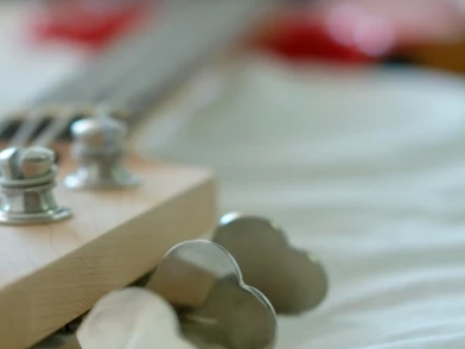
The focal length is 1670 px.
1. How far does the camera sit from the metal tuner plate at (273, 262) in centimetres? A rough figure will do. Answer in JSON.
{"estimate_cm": 45}
